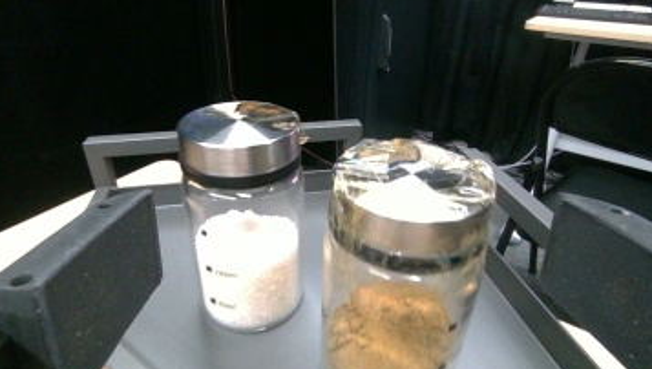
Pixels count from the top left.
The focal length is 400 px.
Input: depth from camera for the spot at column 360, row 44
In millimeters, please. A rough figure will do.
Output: 1255
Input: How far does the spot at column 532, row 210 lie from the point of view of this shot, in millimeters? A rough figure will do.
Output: 208
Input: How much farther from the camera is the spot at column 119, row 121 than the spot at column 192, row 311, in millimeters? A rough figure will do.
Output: 950
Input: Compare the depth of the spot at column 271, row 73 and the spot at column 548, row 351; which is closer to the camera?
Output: spot at column 548, row 351
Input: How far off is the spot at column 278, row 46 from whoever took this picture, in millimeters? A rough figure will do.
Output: 1237
